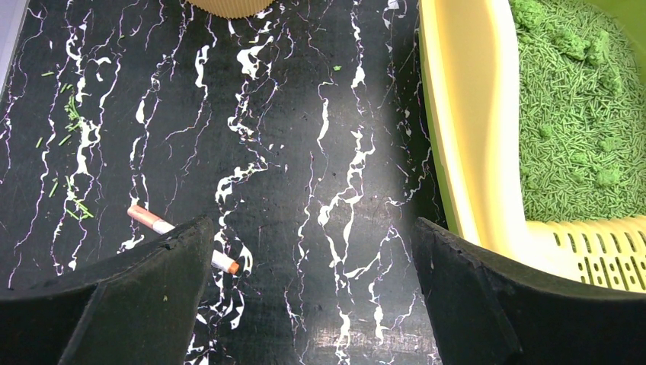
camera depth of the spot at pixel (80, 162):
33.9 cm
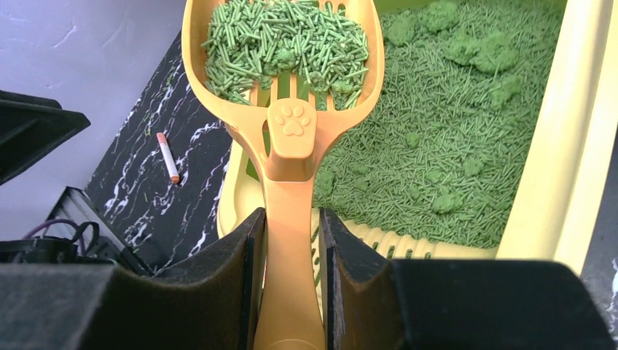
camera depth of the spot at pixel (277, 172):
12.6 cm
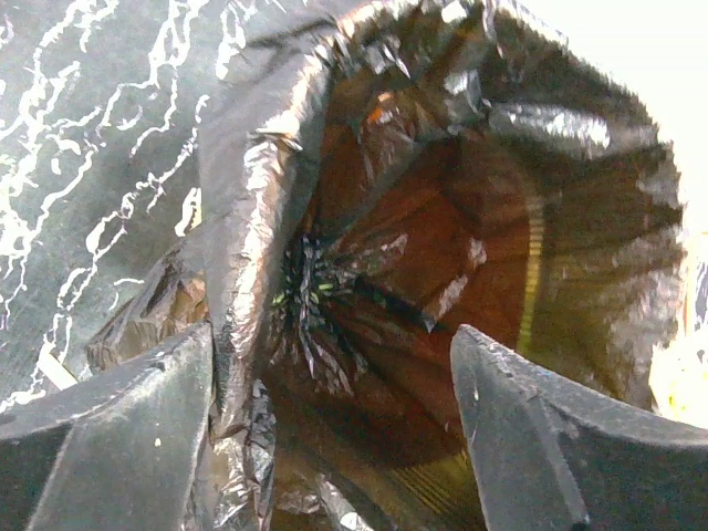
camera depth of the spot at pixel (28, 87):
37.2 cm
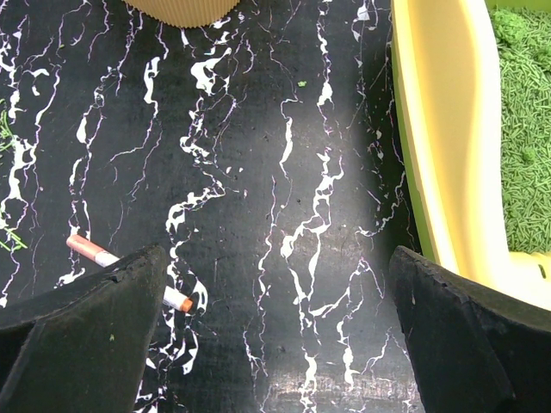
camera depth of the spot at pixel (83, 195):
34.6 cm
